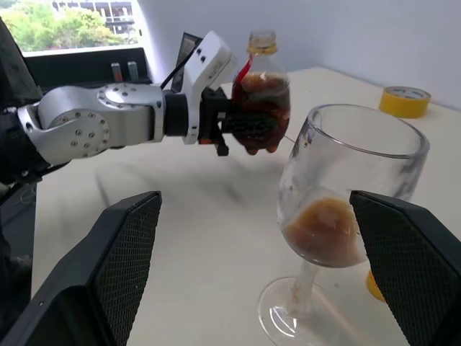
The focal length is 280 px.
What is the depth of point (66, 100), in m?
0.27
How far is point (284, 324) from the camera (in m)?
0.24
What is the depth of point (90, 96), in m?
0.28
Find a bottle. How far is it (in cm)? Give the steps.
Location: (261, 84)
Opposite edges: (231, 94), (289, 90)
Size in pixels = √((289 - 231)² + (94 - 90)²) = 58 px
Actual size ≈ 6.5 cm
Distance from the camera = focal length · actual size / size in pixels = 280 · 6.5 / 58 = 31.4 cm
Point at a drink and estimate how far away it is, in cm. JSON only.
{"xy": [322, 233], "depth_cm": 15.9}
